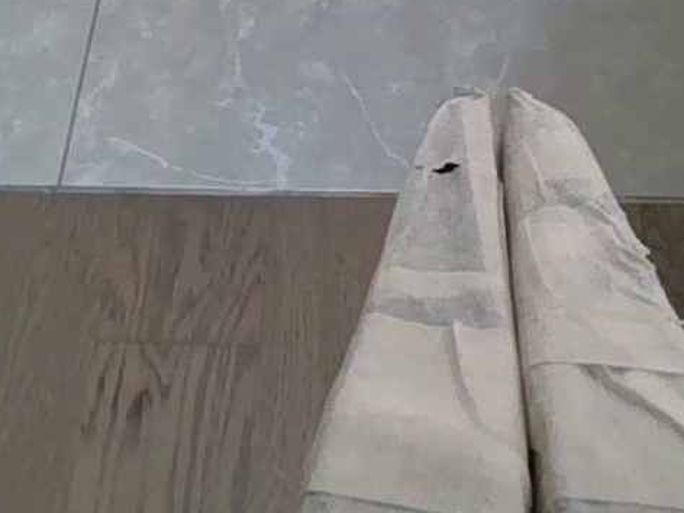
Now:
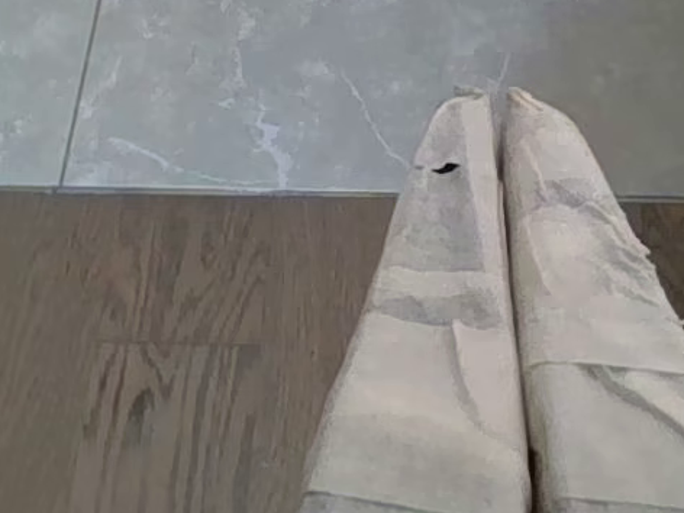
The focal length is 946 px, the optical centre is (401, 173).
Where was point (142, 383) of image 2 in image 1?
[141, 383]
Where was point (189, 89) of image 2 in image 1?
[188, 88]
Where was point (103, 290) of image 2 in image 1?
[102, 290]
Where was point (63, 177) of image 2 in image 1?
[61, 177]
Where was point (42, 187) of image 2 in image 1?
[41, 187]
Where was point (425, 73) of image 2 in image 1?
[424, 73]
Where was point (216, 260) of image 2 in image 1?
[215, 260]
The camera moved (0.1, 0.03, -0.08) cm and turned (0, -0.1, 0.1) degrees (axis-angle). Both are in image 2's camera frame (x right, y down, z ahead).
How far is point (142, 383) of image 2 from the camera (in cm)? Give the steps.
In image 1: (141, 383)
Lens distortion: small
With the camera's turn undone = (141, 383) rotated by (0, 0.1, -0.1) degrees = (143, 383)
Parallax in x = 143 − 142 = 1 px, too small to triangulate
Depth by eye ≈ 72.3 cm
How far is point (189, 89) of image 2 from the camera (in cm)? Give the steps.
In image 1: (188, 88)
Lens distortion: small
With the camera's turn undone = (188, 88) rotated by (0, 0.1, -0.1) degrees = (190, 88)
Parallax in x = 190 − 189 = 1 px, too small to triangulate
Depth by eye ≈ 84.4 cm
